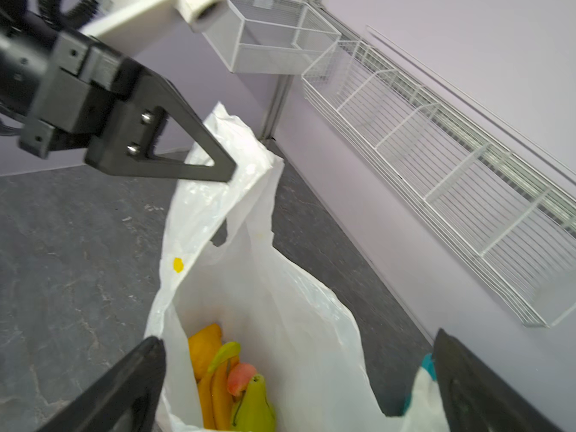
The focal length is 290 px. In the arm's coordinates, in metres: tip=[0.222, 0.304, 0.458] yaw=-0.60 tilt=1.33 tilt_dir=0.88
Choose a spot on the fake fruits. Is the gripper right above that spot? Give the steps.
Fake fruits: at (253, 408)
Going straight down, the gripper lands: below the picture
Error right in the picture ≈ 0.067 m
Error up in the picture ≈ 0.067 m
Picture right, in the arm's axes = (cos(yaw), sin(yaw)) = (cos(-0.60), sin(-0.60)) = (0.825, -0.565)
Picture up, in the arm's axes = (-sin(yaw), cos(yaw)) = (0.565, 0.825)
Move = error right × picture right + error up × picture up = 0.067 × (0.825, -0.565) + 0.067 × (0.565, 0.825) = (0.093, 0.017) m
New position = tip + move = (0.222, 0.304) + (0.093, 0.017) = (0.315, 0.321) m
Distance to move = √(0.093² + 0.017²) = 0.095 m
Lined up (within 0.02 m)? 0.095 ≥ 0.02, so no
